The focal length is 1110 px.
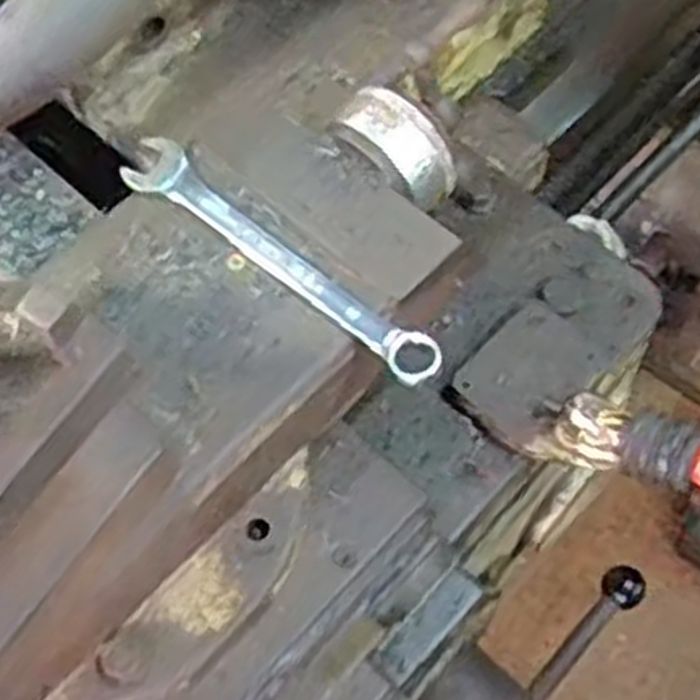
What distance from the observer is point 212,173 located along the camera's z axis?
21.00 inches

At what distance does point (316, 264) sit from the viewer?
1.668 ft

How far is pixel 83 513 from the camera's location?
422 mm

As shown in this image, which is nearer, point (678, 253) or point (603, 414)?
point (603, 414)

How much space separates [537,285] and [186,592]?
267 millimetres

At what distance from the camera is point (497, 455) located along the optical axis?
0.586 metres

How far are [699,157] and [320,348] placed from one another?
0.991m

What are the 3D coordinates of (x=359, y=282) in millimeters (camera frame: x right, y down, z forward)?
(5, -31, 504)

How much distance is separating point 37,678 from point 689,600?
3.705 ft

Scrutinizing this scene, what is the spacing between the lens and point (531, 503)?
703 mm

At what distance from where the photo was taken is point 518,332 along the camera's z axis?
0.601m

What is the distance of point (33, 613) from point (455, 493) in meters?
0.239

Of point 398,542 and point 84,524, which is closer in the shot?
point 84,524

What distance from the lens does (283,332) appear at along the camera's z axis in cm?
49.2

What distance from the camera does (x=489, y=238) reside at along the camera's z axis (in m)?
0.646

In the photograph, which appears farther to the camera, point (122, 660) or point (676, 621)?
point (676, 621)

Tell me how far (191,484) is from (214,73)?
29.8 centimetres

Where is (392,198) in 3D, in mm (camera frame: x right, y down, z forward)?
(20, -72, 526)

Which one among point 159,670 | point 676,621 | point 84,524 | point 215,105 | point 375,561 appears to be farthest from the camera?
point 676,621

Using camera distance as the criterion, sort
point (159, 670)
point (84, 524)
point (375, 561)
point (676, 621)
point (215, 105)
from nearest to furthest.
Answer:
point (84, 524)
point (159, 670)
point (375, 561)
point (215, 105)
point (676, 621)

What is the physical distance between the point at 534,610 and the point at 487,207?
89.4cm

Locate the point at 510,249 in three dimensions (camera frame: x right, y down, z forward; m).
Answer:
(0.094, -0.059, 0.645)

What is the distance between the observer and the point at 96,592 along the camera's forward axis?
45.1 cm
